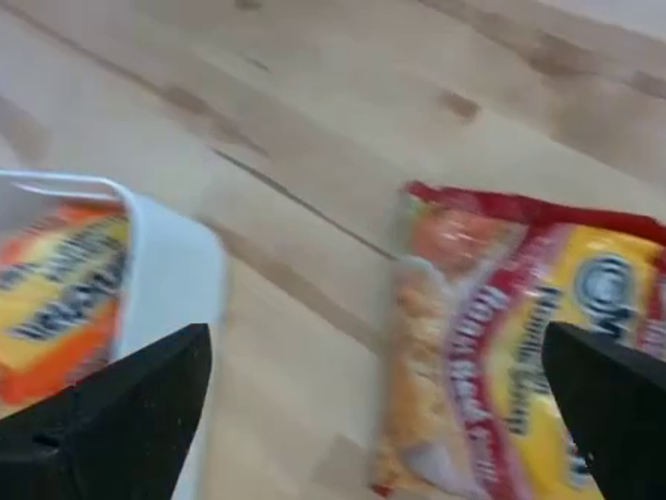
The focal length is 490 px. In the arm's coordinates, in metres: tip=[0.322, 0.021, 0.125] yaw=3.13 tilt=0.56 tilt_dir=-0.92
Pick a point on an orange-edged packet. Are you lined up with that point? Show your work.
Orange-edged packet: pixel (24, 307)
Where the gripper would land: (452, 330)
Offset right in the picture ≈ -0.156 m
Offset up in the picture ≈ 0.008 m
Picture right, in the arm's axes = (cos(yaw), sin(yaw)) = (cos(3.13), sin(3.13)) = (-1.000, 0.012)
Picture up, in the arm's axes = (-sin(yaw), cos(yaw)) = (-0.012, -1.000)
Move = offset right * picture right + offset up * picture up = -0.156 * (-1.000, 0.012) + 0.008 * (-0.012, -1.000) = (0.156, -0.010) m
New position = tip + move = (0.322, 0.021) + (0.156, -0.010) = (0.478, 0.011) m
Distance to move = sqrt(0.156^2 + (-0.010)^2) = 0.156 m
Lined up (within 0.02 m)? 0.156 >= 0.02, so no
